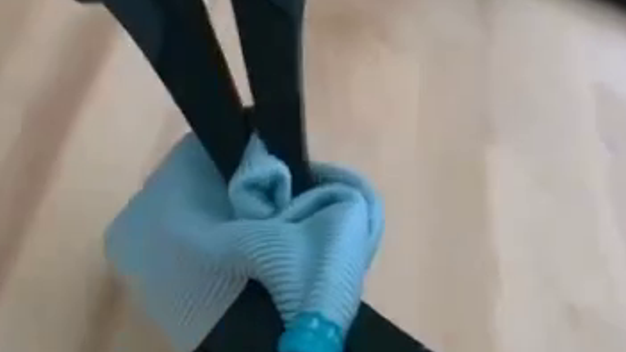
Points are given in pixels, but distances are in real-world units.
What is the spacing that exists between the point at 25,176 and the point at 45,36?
8.8cm

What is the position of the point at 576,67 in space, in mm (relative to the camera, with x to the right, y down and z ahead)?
(198, -82, 474)

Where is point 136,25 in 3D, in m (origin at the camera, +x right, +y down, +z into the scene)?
(-0.035, -0.029, 0.111)

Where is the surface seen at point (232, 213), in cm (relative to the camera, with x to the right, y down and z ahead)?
(-1.7, 0.8, 11.7)

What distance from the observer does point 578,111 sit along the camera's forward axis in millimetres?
444

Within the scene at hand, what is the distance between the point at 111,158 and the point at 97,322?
0.272ft

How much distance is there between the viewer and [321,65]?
0.367 meters

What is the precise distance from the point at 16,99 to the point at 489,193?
271mm

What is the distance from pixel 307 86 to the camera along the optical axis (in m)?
0.352

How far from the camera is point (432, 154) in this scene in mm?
362

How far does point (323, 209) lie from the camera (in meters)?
0.110

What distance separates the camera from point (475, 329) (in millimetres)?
306

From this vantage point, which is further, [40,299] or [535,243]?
[535,243]

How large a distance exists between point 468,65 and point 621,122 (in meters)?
0.127

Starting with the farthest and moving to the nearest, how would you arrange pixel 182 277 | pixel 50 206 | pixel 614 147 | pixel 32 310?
pixel 614 147 > pixel 50 206 > pixel 32 310 > pixel 182 277

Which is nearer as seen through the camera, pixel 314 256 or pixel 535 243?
pixel 314 256

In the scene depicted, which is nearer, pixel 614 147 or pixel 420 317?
pixel 420 317

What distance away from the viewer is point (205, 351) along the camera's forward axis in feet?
0.235

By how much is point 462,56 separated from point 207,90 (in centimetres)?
34.3

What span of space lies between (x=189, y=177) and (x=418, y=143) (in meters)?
0.254

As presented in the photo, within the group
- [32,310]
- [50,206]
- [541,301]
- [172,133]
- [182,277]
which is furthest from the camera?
[541,301]

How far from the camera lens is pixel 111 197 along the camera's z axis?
0.263m

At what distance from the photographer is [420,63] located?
1.325 feet
